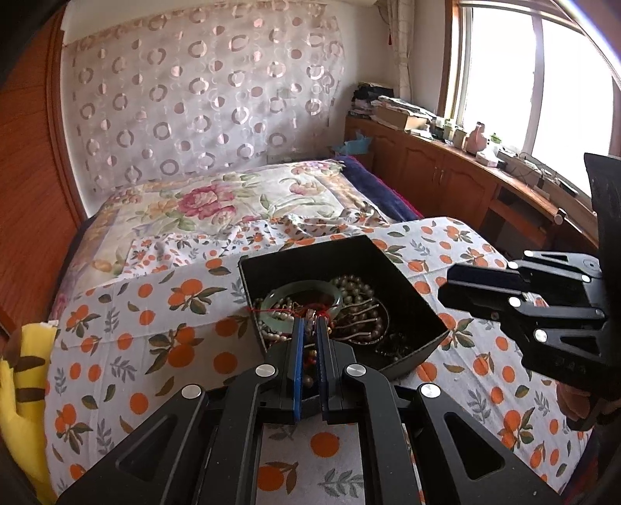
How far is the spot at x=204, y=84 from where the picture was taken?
127.9 cm

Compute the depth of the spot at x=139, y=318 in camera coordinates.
20.4 cm

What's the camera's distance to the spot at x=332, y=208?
91.6 cm

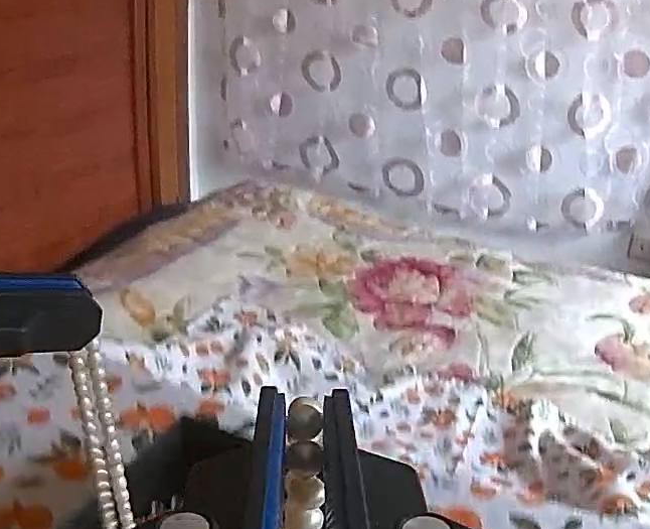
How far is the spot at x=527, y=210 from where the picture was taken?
209.0 cm

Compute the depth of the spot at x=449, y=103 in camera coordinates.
205.9 cm

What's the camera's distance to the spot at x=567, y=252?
208.2 cm

